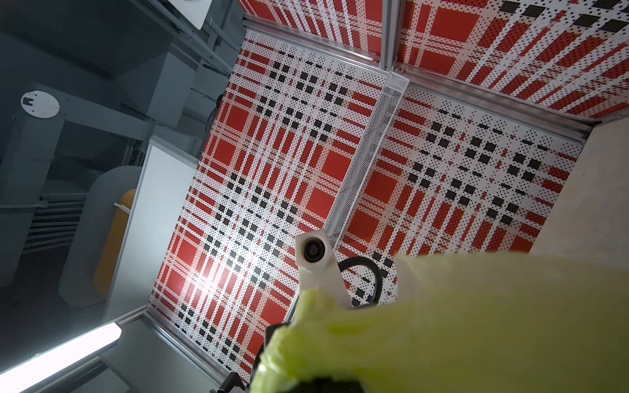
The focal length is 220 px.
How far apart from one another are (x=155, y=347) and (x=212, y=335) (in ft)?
0.967

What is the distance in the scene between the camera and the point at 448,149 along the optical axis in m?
0.582

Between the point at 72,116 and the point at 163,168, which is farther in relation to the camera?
the point at 72,116

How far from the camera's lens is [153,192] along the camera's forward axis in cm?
95.7

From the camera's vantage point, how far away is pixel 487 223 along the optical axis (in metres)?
0.558

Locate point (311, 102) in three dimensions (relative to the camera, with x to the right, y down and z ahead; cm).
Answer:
(-1.6, -26.4, 68.6)

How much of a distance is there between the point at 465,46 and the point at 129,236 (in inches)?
55.46

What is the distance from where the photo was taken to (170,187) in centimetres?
92.7

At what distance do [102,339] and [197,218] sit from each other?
1.474 ft

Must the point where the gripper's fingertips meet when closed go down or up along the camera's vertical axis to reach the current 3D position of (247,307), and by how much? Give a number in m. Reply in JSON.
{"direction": "down", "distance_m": 0.308}

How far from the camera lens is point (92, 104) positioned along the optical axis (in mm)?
1816

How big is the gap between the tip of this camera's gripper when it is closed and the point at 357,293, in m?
0.600

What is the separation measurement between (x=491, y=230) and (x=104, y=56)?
11.597 ft

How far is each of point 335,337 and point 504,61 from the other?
60.4cm

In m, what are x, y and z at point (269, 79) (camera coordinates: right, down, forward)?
(-0.156, -0.351, 0.726)

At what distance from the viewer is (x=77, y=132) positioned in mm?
2191

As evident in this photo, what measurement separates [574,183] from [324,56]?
66.1 centimetres

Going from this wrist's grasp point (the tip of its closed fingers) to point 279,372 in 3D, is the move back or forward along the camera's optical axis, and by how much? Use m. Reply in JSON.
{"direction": "back", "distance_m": 0.033}

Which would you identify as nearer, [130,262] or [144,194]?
[144,194]

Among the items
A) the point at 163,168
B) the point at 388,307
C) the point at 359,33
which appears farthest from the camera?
the point at 163,168

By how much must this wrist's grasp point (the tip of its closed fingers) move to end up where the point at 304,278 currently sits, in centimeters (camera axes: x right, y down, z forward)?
(-0.9, 0.6, 6.2)

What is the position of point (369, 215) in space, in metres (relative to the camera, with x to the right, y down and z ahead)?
(0.152, 0.059, 0.635)

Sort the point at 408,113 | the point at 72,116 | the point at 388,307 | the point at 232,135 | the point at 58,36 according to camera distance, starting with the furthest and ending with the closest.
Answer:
1. the point at 58,36
2. the point at 72,116
3. the point at 232,135
4. the point at 408,113
5. the point at 388,307

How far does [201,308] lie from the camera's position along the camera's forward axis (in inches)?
31.37

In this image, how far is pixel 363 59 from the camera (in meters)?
0.619

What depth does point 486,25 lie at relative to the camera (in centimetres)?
39.4

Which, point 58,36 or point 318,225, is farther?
point 58,36
